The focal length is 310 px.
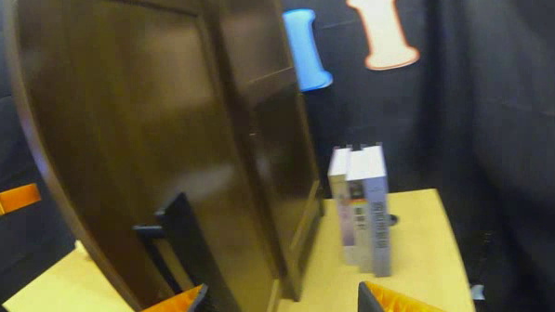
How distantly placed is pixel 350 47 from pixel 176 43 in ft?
2.631

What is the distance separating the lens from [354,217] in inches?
20.55

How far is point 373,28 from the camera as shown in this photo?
2.925 feet

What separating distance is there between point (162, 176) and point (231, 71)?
19.9 centimetres

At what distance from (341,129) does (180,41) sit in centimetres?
82.1

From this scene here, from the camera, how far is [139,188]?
0.200m

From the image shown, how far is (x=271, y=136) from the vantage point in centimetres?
48.7

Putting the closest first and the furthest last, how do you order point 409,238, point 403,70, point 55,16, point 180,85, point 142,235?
point 55,16 < point 142,235 < point 180,85 < point 409,238 < point 403,70

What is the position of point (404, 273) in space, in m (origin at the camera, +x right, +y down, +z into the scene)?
(0.255, 0.268, 0.516)

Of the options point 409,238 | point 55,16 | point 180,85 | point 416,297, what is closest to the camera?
point 55,16

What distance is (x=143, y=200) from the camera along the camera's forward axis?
0.659ft

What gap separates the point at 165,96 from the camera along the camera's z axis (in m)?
0.249

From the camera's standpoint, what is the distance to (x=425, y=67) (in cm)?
89.2

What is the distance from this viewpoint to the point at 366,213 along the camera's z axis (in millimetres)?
500

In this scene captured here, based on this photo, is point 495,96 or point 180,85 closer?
point 180,85

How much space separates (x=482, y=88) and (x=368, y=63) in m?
0.398

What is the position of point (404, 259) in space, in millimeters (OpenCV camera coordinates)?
(271, 251, 558)

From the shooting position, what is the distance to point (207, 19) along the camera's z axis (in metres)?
0.334

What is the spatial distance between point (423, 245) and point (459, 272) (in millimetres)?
130

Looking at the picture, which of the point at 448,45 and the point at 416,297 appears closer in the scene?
the point at 416,297

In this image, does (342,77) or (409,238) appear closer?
(409,238)

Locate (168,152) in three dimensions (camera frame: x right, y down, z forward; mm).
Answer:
(-94, -3, 244)

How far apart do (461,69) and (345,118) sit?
0.455 metres
